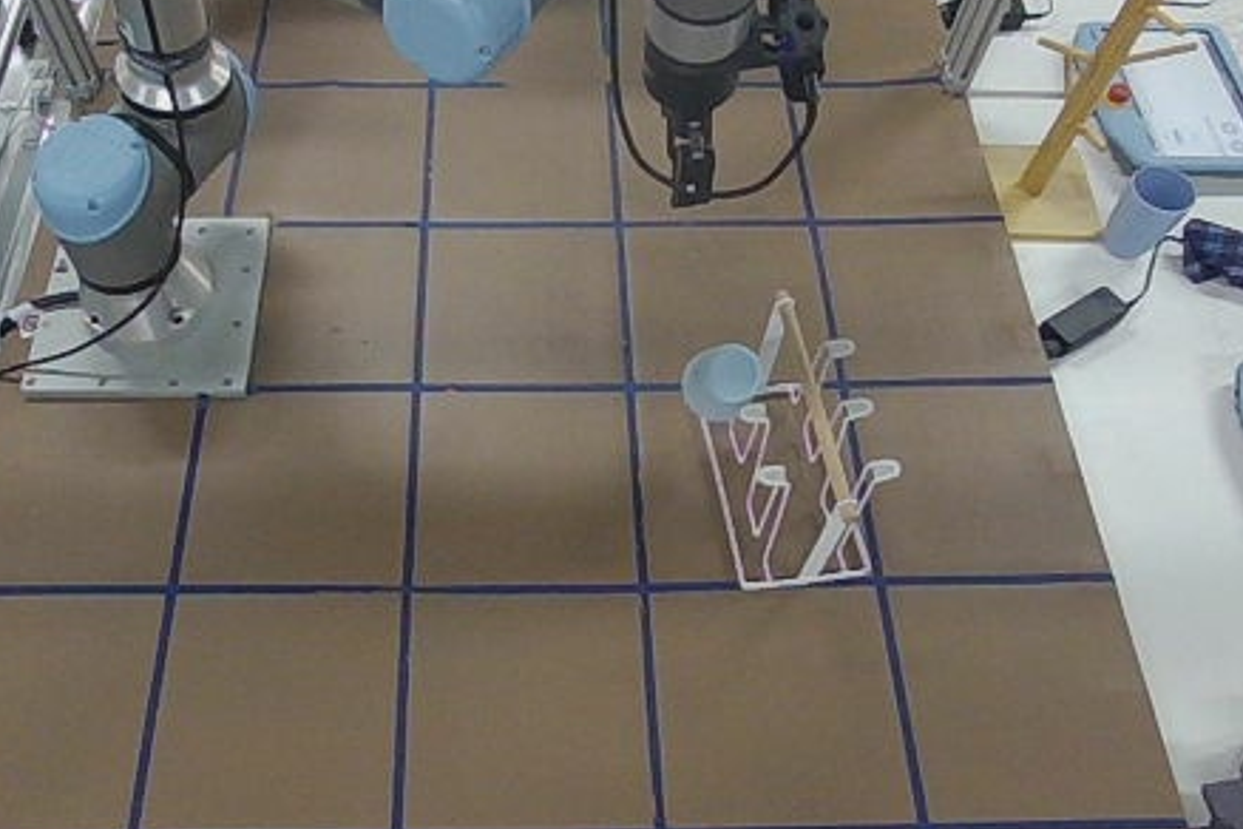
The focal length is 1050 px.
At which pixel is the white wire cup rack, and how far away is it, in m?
(793, 498), 1.111 m
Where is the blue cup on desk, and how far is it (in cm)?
(1153, 200), 129.5 cm
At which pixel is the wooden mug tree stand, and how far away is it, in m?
(1054, 183), 1.400 m
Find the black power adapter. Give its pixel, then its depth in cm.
(1096, 310), 129.5 cm
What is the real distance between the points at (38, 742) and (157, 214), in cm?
52.8
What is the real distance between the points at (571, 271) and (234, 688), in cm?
61.1
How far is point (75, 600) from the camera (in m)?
1.056
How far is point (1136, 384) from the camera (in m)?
1.265
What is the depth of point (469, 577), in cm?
106.8
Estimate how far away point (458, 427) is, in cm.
115.5
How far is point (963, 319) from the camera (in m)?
1.220
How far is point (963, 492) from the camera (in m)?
1.110
